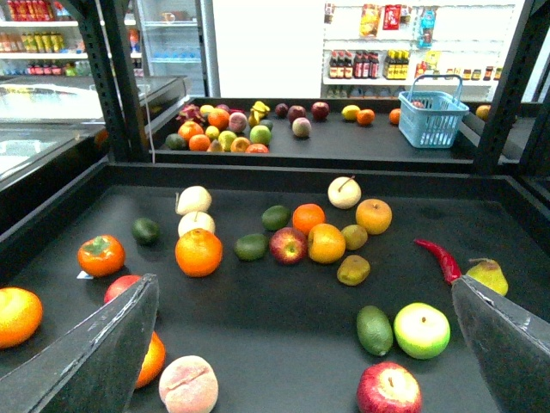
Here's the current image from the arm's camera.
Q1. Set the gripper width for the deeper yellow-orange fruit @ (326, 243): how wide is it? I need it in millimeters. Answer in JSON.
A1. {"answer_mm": 84}

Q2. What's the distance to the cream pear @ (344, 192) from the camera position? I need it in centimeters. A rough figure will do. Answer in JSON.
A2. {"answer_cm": 98}

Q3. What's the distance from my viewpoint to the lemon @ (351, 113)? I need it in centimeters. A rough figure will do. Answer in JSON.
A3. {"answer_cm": 184}

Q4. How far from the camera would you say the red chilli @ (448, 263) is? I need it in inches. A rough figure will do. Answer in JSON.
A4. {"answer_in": 29}

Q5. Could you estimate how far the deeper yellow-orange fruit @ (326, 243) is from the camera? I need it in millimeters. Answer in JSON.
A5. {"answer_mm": 748}

